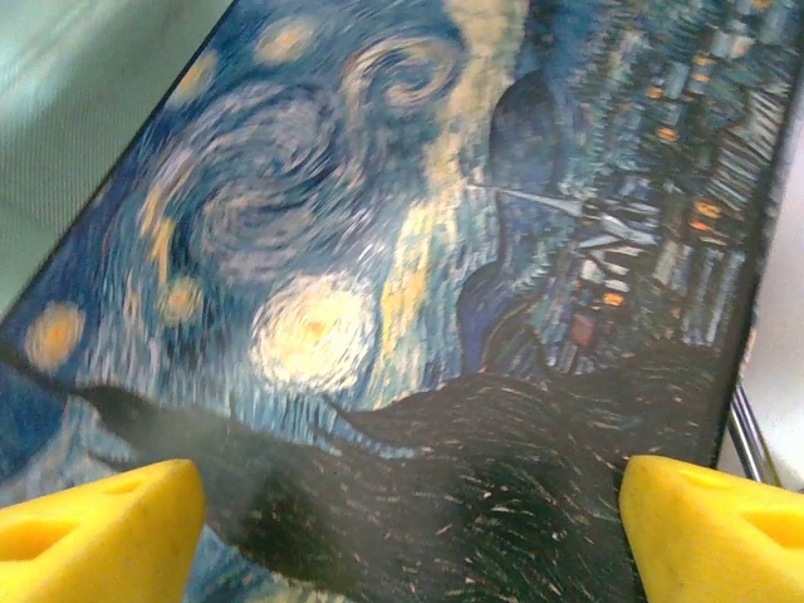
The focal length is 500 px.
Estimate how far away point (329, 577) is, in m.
0.100
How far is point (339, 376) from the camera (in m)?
0.115
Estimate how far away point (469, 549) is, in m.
0.098
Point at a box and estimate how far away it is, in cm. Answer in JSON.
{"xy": [377, 251], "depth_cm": 12.5}
